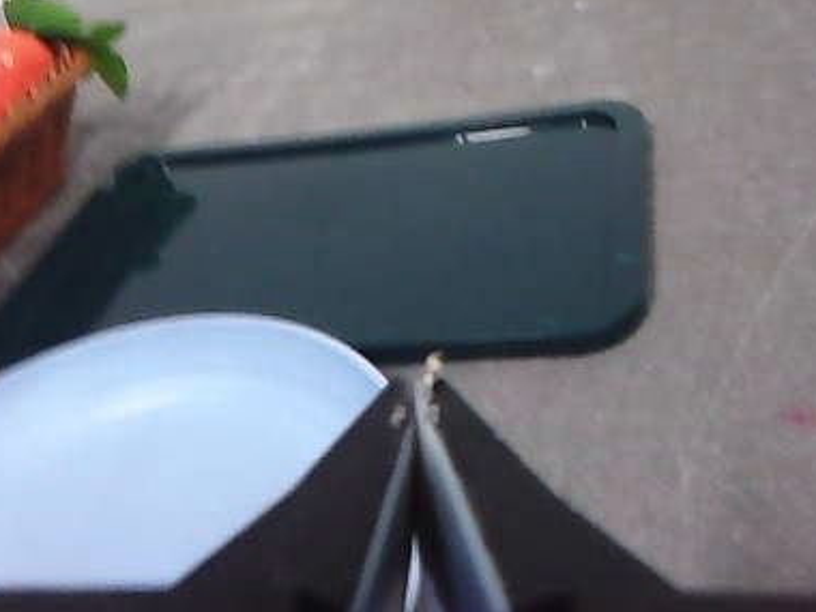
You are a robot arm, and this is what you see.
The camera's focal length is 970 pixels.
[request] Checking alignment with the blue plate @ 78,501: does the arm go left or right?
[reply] Left
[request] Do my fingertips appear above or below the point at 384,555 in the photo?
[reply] Above
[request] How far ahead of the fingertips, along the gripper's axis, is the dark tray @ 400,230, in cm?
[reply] Around 26.5 cm
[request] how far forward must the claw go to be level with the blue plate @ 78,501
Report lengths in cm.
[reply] Around 15.5 cm
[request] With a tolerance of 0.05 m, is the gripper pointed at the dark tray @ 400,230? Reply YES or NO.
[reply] NO
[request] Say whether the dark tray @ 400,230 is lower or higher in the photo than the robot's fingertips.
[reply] Higher
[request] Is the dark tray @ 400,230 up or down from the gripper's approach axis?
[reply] Down
